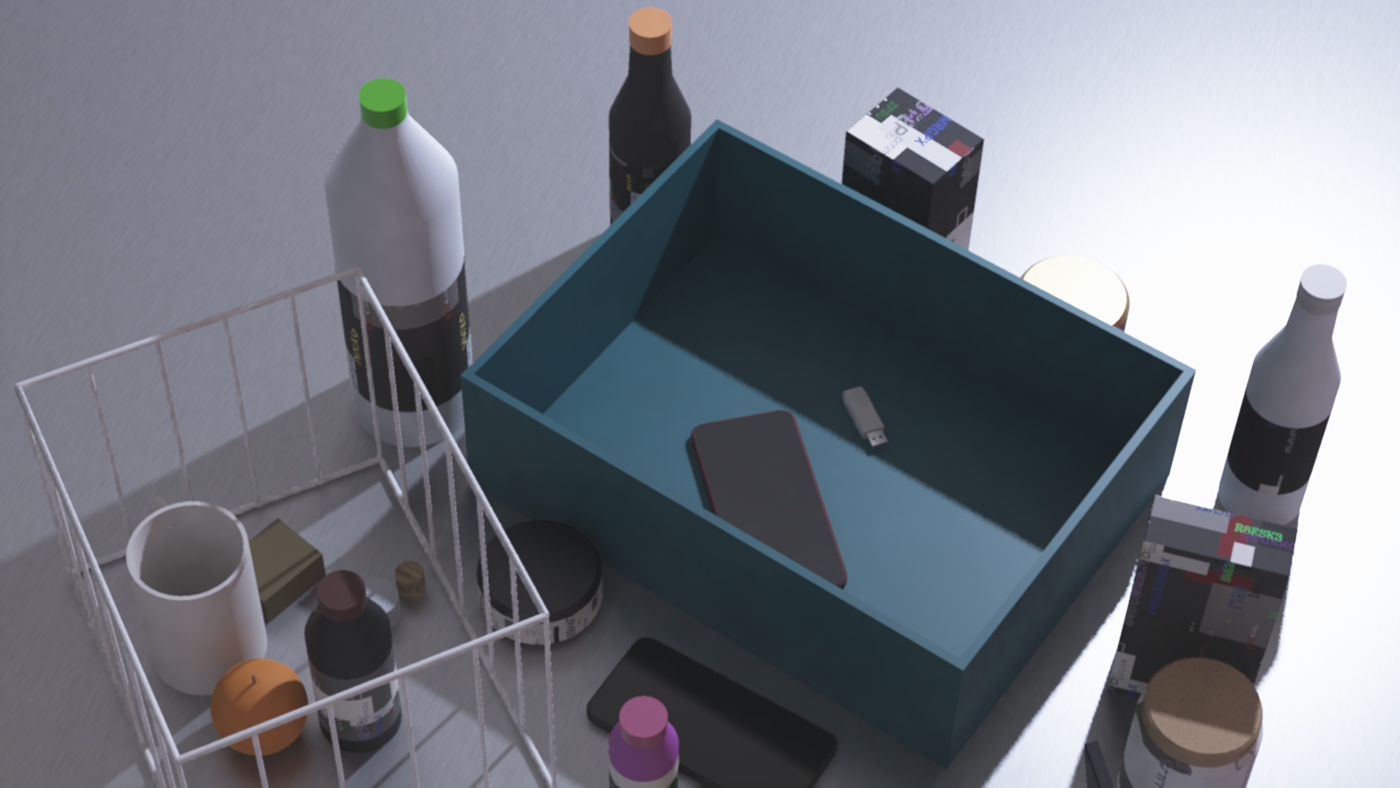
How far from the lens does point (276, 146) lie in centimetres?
212.4

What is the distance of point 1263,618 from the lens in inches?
67.36

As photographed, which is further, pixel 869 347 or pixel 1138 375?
pixel 869 347

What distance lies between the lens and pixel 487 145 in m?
2.129

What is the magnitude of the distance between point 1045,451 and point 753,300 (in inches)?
9.86

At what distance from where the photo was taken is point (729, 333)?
2.009 meters

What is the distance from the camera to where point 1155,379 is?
1866mm

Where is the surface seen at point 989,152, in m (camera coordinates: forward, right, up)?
(2.133, 0.228, 0.190)

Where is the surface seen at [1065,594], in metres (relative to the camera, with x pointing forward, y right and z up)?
(1.833, 0.247, -0.136)

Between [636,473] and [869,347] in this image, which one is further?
[869,347]

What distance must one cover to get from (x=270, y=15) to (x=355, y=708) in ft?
2.333

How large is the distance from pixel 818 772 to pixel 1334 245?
626 millimetres

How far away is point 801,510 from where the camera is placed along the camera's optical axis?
1.898 meters

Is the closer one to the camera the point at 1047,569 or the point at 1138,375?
the point at 1047,569

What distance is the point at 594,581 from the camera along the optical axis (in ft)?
6.001

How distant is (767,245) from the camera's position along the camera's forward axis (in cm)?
203.7

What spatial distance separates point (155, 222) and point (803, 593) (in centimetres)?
63.9

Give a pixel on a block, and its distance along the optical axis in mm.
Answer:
(283, 567), 1842 mm
